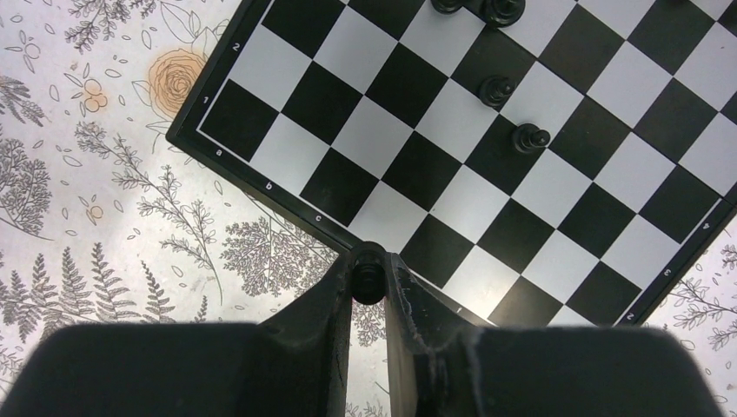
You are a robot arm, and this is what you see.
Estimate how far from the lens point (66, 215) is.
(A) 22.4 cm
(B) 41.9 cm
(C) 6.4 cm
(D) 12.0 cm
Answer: A
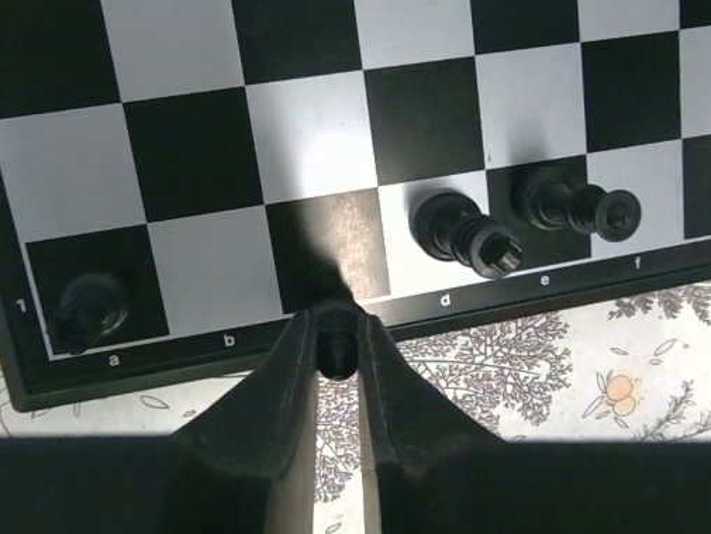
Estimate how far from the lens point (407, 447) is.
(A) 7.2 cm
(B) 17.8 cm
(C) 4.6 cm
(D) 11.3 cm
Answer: A
